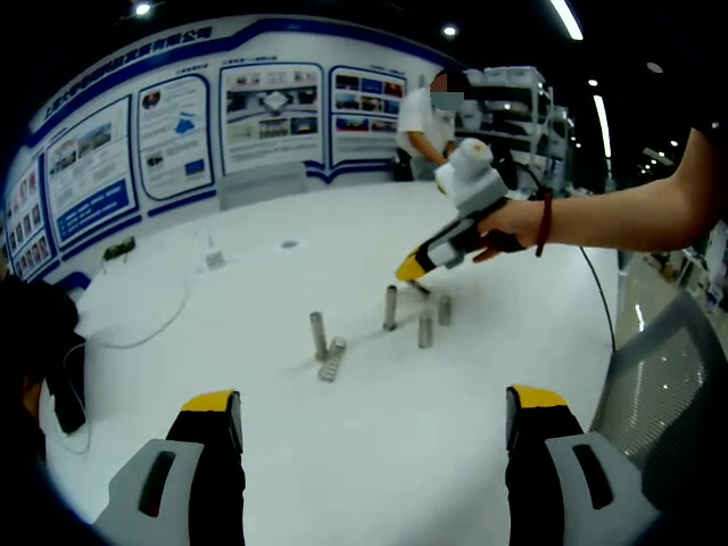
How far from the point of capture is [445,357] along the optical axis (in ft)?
0.810

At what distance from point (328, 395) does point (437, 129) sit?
1.586 m

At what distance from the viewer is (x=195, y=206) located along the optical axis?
1625mm

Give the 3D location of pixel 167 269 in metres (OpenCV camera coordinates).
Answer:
(-0.482, -0.024, 0.429)

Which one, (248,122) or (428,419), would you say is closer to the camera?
(428,419)

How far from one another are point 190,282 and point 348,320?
33.5 centimetres

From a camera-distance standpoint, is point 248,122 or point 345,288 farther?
point 248,122

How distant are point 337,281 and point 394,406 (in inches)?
9.07

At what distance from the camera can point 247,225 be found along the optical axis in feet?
2.168

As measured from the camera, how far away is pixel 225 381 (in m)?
0.209

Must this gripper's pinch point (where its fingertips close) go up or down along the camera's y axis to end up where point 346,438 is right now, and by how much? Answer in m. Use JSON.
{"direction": "down", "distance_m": 0.075}

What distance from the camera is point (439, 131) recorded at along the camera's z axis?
129.8 cm

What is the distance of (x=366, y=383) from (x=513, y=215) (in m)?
0.231

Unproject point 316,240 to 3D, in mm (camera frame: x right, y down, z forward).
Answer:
(-120, -87, 538)

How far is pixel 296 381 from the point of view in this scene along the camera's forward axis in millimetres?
220

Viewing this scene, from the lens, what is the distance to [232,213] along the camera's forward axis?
83.5 centimetres

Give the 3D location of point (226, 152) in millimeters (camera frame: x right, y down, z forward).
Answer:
(-1203, -1064, 1579)

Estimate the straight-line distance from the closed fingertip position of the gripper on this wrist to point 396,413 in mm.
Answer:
100

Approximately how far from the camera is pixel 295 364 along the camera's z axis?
0.784ft

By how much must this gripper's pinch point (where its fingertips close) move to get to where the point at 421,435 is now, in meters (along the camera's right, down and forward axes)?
(0.041, 0.074, 0.055)

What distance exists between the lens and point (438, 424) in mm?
178

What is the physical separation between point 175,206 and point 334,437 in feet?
7.360

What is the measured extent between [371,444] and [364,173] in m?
2.626

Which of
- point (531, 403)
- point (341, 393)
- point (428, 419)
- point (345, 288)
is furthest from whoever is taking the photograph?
point (345, 288)

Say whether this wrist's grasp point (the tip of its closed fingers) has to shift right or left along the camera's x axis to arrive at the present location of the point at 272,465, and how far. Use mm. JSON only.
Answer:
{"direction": "left", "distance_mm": 82}

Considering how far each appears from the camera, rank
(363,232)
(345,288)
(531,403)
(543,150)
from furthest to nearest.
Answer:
(543,150), (363,232), (345,288), (531,403)
